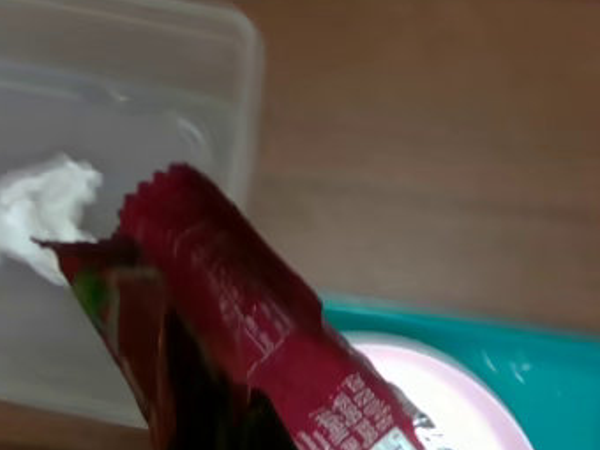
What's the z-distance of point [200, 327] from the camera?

~10.2 centimetres.

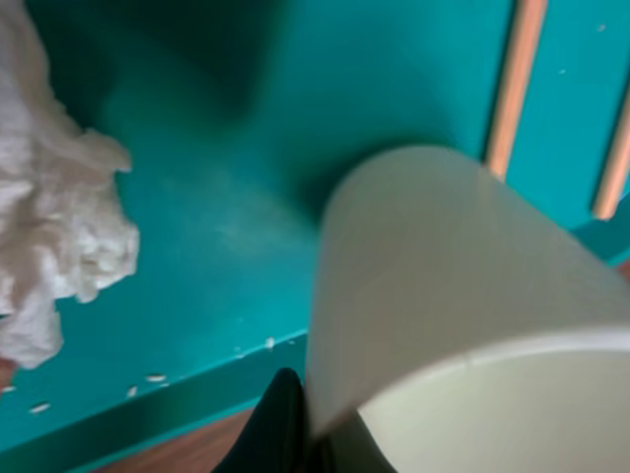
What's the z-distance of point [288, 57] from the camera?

~11.2 centimetres.

